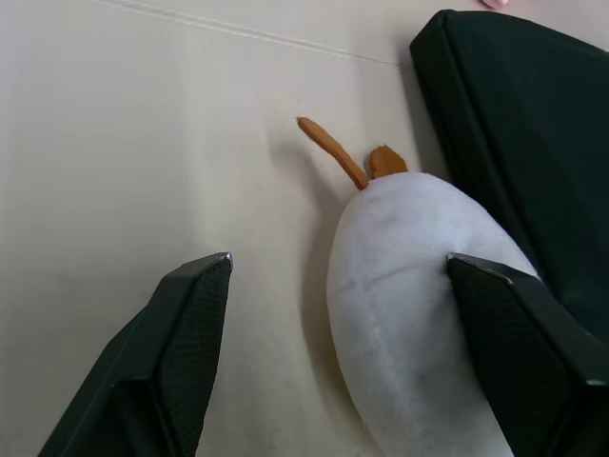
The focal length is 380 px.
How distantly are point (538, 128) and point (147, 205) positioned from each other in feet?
0.503

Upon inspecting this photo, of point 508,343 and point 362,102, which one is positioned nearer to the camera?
point 508,343

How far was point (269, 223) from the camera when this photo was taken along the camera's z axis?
123 mm

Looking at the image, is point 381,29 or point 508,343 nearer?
point 508,343

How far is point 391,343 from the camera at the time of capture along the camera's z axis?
0.089 meters

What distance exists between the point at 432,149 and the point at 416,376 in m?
0.117

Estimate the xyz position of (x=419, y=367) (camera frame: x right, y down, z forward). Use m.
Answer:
(0.027, 0.033, 0.086)

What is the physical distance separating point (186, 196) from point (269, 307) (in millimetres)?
43

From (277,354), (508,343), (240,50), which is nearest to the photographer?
(508,343)

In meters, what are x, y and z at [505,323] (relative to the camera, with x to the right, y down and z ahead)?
(0.040, 0.019, 0.073)

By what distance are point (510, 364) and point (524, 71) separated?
0.154m

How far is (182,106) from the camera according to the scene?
0.132 m

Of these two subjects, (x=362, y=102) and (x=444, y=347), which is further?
(x=362, y=102)

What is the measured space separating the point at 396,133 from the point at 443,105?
0.025 metres

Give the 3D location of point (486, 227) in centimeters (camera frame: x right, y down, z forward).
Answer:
(5.2, 0.0, 10.7)

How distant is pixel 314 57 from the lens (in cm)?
17.1

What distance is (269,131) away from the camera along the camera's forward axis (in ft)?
0.459

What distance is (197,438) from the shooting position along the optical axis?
7.5cm

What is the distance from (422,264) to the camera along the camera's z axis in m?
0.097

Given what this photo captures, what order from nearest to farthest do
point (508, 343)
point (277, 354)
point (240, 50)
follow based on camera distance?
point (508, 343) < point (277, 354) < point (240, 50)

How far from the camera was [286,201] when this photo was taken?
0.129 m

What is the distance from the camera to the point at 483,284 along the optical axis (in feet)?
0.267

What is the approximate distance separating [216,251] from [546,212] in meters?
0.113
